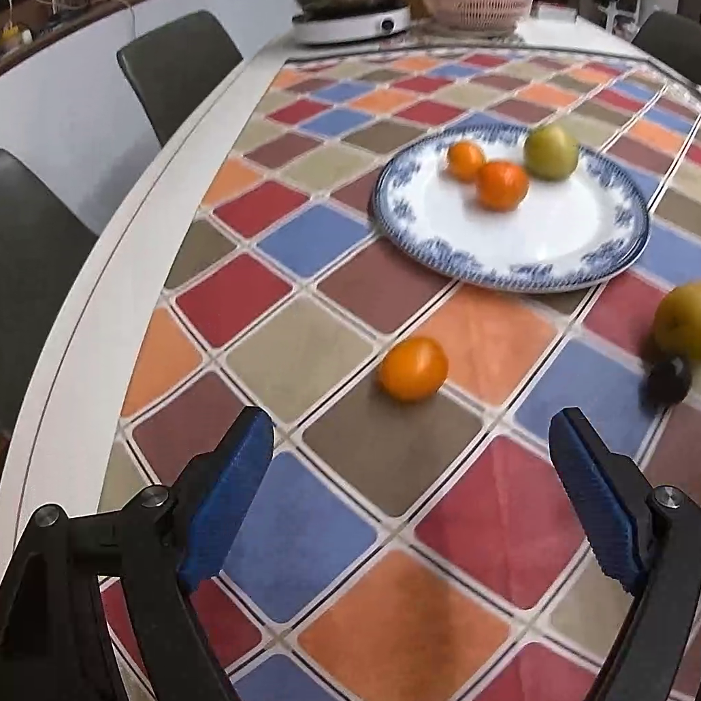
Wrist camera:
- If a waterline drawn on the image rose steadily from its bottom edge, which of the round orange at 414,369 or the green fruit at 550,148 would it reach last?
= the green fruit
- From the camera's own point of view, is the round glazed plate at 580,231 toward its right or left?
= right
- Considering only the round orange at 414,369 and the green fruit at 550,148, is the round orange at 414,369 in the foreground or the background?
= the foreground
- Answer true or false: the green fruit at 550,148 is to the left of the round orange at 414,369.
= false
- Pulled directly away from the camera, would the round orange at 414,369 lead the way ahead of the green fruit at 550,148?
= no
